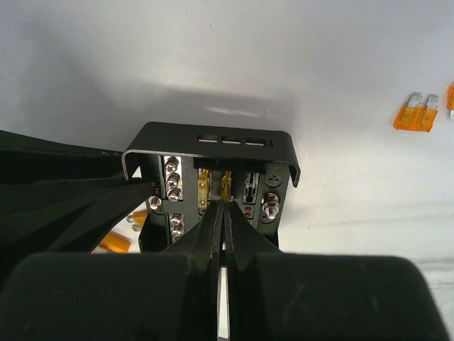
Prompt: Robot, how far forward along the gripper's axis is the yellow fuse located at (203, 180) from your fingertips? In cm, please.
Response: About 0.8 centimeters.

